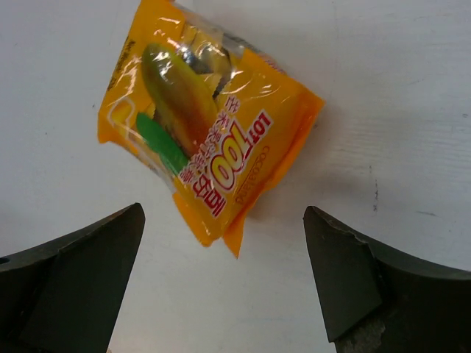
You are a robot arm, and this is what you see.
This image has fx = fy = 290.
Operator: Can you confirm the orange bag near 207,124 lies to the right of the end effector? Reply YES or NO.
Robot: NO
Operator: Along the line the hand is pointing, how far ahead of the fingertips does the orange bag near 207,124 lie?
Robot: roughly 69 millimeters
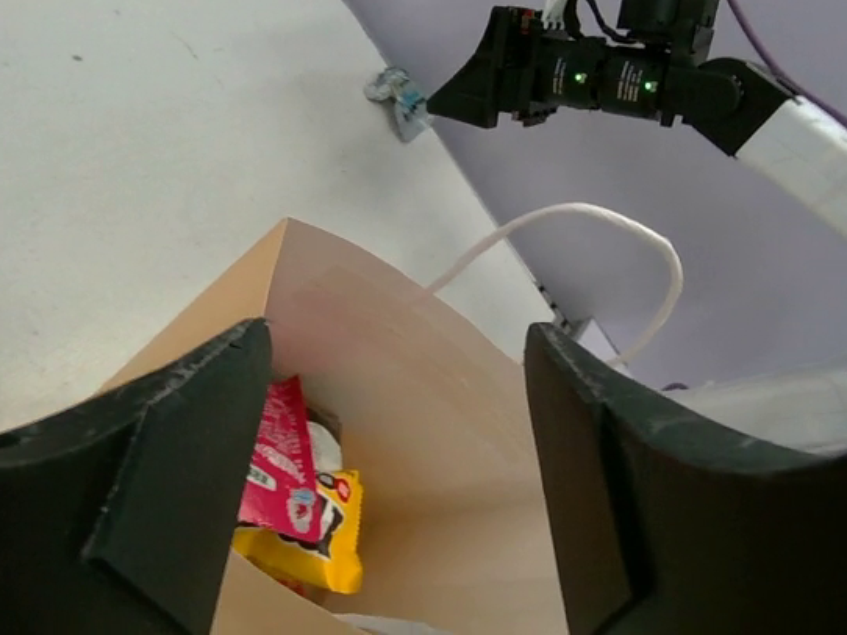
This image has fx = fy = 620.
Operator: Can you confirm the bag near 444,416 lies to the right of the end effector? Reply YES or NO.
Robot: YES
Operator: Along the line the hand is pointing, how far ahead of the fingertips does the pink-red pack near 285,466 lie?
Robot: roughly 21 millimeters
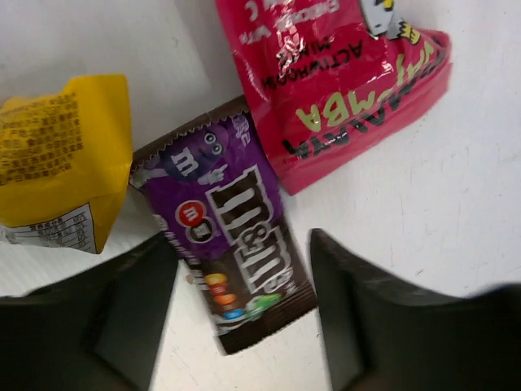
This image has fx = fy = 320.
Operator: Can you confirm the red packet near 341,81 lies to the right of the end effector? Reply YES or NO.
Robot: YES
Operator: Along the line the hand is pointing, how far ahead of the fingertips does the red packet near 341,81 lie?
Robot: roughly 15 millimeters
